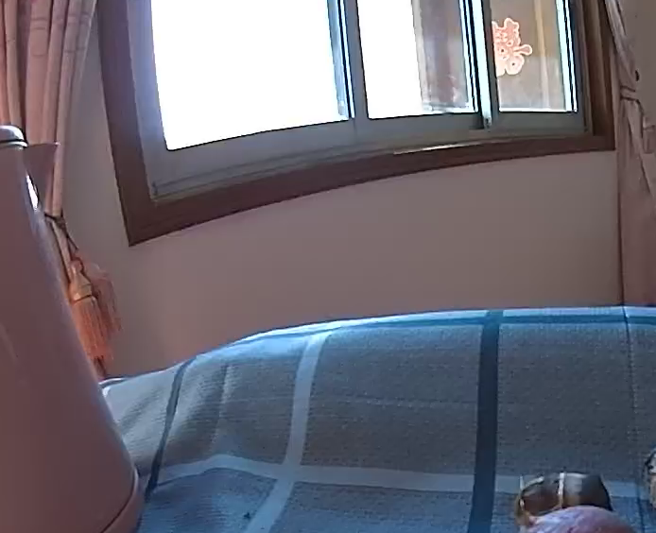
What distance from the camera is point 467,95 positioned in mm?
1733

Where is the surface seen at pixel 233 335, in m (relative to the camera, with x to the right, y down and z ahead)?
(-0.195, 0.133, 1.185)

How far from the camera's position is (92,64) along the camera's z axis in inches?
37.71

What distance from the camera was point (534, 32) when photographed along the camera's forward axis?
1940 mm

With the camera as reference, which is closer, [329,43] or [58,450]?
[58,450]

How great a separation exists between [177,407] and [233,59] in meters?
1.06

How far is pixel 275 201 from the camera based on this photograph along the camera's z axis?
1224 millimetres

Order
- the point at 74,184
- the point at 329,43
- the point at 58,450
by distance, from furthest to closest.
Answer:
the point at 329,43
the point at 74,184
the point at 58,450

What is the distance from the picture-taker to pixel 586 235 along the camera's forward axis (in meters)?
2.00

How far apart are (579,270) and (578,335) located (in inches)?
73.51

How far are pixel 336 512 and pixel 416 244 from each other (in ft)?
4.13

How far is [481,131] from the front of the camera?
171.8 centimetres

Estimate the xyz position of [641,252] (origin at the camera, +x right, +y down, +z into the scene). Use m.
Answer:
(1.230, -0.106, 2.087)

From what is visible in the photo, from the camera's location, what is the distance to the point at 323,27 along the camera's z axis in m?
1.39

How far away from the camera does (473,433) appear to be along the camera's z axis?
0.905ft

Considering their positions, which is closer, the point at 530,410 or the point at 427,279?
the point at 530,410

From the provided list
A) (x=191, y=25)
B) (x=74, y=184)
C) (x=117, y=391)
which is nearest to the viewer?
(x=117, y=391)

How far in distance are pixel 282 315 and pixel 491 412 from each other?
3.259ft

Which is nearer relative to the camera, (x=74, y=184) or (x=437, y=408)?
(x=437, y=408)

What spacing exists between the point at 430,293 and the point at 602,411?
4.180ft

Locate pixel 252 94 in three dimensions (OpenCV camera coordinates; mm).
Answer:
(-186, -397, 1290)

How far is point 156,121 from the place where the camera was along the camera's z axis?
108.4 cm

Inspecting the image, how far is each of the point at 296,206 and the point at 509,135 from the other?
2.878ft
